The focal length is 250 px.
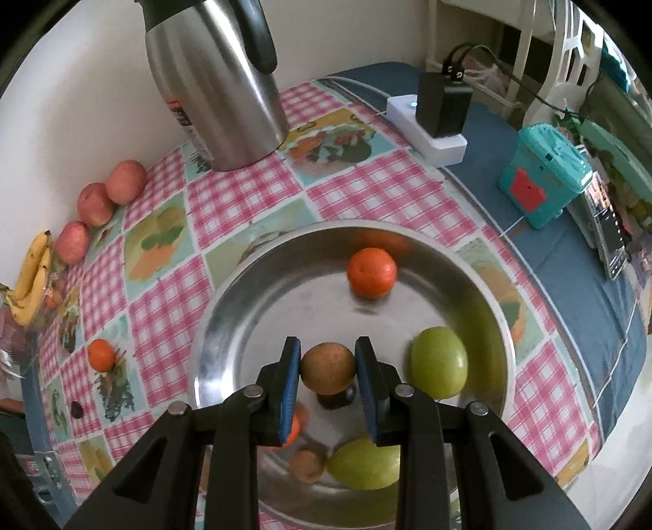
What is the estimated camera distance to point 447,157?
8.74 inches

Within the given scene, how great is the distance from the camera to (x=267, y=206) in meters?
0.240

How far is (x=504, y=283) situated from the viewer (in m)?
0.180

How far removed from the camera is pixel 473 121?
25.9 cm

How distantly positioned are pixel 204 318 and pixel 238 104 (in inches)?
8.46

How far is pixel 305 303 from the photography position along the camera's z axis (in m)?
0.200

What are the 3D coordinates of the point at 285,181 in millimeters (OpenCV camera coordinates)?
(-42, -106, 250)

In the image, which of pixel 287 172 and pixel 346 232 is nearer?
pixel 346 232

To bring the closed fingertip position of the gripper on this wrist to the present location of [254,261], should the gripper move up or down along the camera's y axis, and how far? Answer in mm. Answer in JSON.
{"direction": "up", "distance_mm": 51}

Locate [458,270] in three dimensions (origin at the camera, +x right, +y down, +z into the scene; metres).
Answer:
(0.095, -0.007, 0.161)

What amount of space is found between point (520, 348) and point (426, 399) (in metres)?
0.158

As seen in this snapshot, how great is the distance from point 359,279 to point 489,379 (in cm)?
12.3

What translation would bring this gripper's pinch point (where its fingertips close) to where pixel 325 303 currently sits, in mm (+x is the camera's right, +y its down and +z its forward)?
(-1, -18, 70)

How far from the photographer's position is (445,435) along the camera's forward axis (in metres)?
0.065

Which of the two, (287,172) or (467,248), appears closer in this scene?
(467,248)

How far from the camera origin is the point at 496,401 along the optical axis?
0.420ft

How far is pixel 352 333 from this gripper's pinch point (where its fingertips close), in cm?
6.3

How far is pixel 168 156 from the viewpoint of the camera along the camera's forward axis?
0.325m

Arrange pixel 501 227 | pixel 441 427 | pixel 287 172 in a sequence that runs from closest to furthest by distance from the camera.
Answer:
1. pixel 441 427
2. pixel 501 227
3. pixel 287 172

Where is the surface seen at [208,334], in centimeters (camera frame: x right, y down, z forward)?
(-8.8, 4.1, 17.3)

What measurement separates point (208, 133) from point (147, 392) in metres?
0.285

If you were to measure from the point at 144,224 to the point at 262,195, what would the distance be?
0.593ft

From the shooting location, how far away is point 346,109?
288 millimetres

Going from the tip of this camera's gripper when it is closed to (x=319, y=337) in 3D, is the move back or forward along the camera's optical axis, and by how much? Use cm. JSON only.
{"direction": "forward", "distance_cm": 6.2}

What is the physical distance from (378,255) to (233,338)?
12.9 centimetres

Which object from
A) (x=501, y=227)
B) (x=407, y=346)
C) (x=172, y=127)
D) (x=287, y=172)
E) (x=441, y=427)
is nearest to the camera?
(x=441, y=427)

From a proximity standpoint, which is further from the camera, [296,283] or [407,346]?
[296,283]
